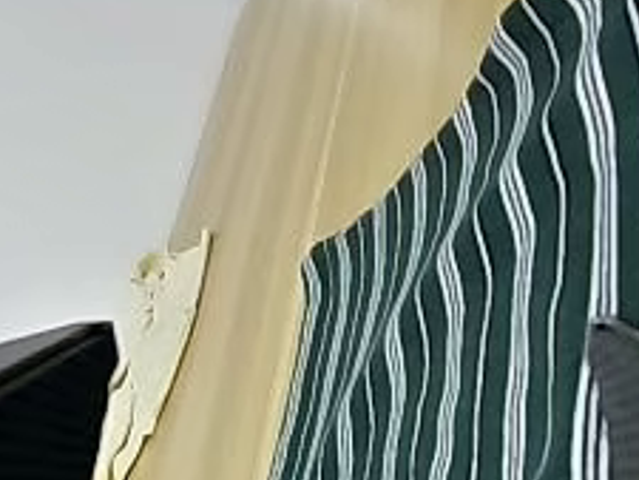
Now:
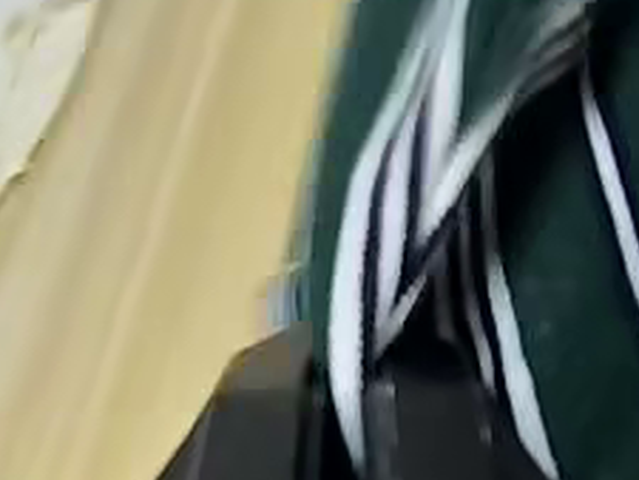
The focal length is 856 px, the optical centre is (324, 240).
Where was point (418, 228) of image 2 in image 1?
moved
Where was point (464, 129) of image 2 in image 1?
moved
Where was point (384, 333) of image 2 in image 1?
moved
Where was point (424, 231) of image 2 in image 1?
moved
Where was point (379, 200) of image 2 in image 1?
moved
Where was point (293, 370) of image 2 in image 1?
on the gripper
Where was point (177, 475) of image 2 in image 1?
on the gripper
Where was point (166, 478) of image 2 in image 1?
on the gripper
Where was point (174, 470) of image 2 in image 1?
on the gripper
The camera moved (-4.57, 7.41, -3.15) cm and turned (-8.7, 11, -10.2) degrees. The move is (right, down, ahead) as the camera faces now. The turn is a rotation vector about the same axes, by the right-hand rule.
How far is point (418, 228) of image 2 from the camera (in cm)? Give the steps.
In image 1: it moved, so can't triangulate
Depth by eye ≈ 8.0 cm
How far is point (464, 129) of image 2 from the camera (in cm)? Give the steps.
In image 1: it moved, so can't triangulate
Depth by eye ≈ 8.4 cm
